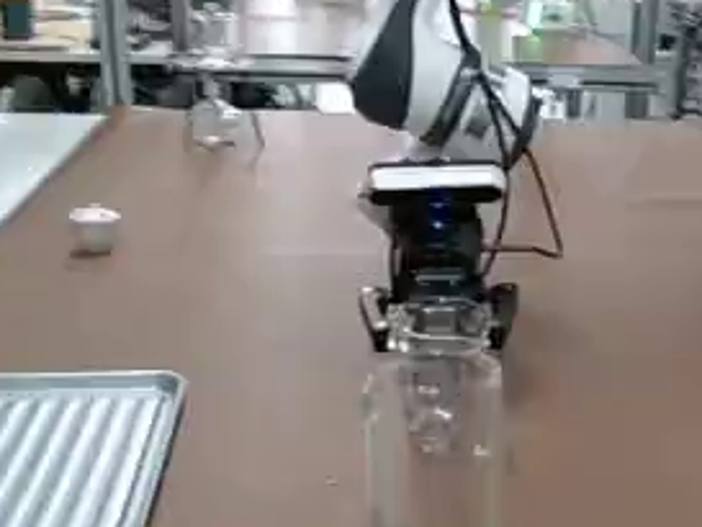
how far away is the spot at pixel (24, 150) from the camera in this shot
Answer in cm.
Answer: 162.1 centimeters
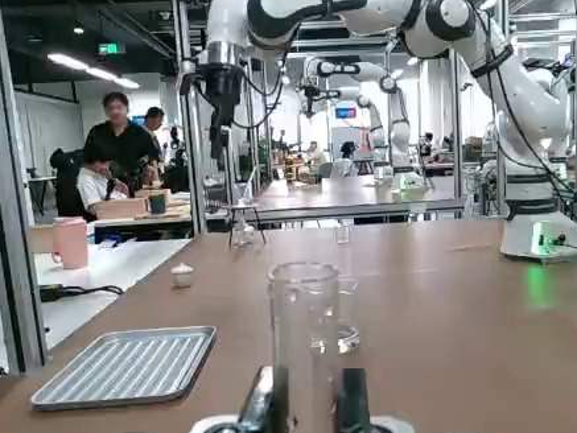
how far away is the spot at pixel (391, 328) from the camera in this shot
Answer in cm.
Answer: 83.5 centimeters
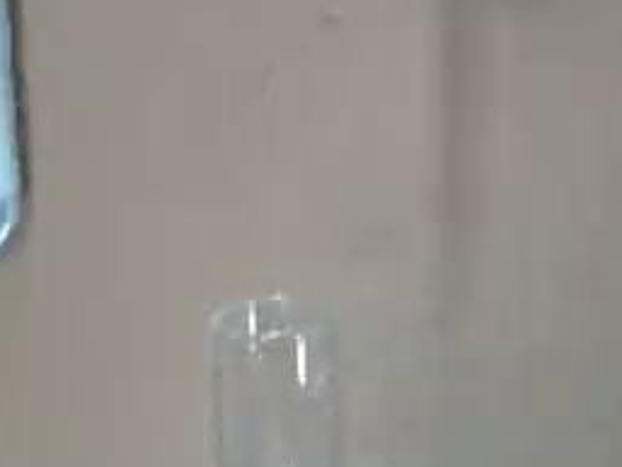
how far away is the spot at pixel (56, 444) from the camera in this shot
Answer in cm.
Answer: 40.2 centimeters
